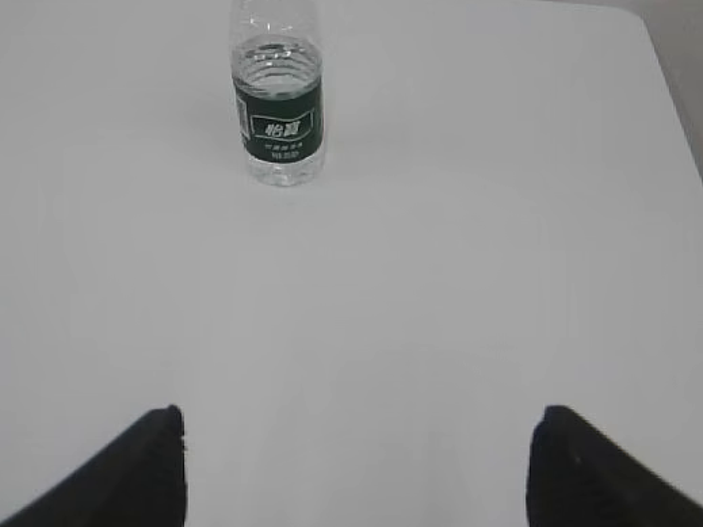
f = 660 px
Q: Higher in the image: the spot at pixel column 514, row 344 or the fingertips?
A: the spot at pixel column 514, row 344
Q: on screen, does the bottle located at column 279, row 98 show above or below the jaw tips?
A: above
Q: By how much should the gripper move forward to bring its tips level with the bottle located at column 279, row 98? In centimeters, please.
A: approx. 33.6 cm
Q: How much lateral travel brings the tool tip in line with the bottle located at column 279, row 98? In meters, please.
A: 0.041 m left
